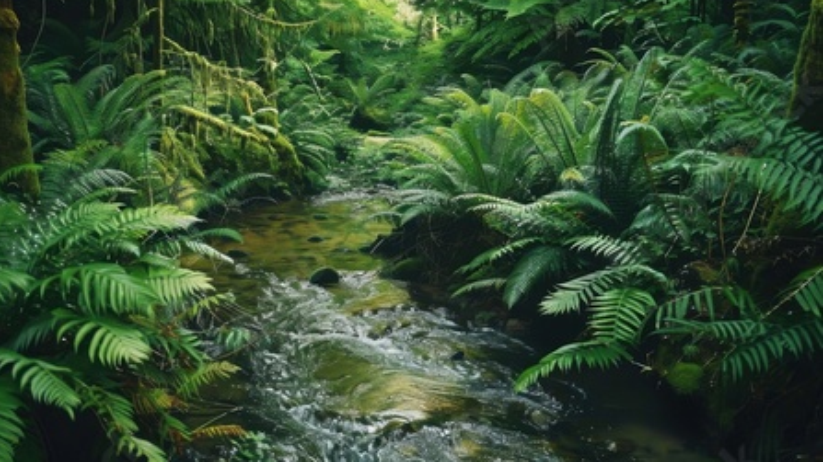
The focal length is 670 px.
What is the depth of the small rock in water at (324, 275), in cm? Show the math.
Opposite edges: (309, 277), (340, 277)
Physical size ~ 27.6 cm
Size in the image = 340 - 309 = 31 px
Depth = focal length * physical size / size in the image = 670 * 27.6 / 31 = 596.5 cm
